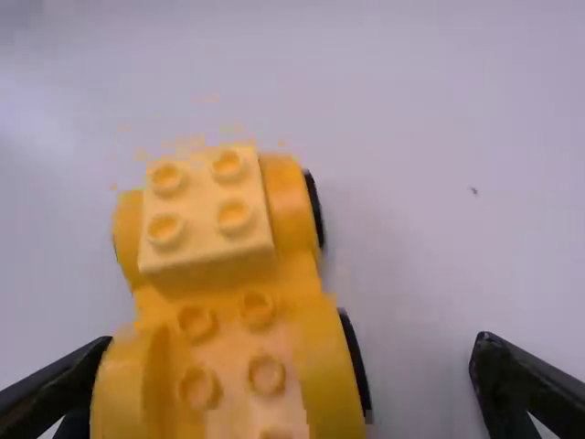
Q: State the distance between the gripper fingertips and the pale yellow studded plastic block located at (206,215).
A) 0.9 centimetres
B) 4.4 centimetres
C) 0.4 centimetres
D) 2.0 centimetres
A: B) 4.4 centimetres
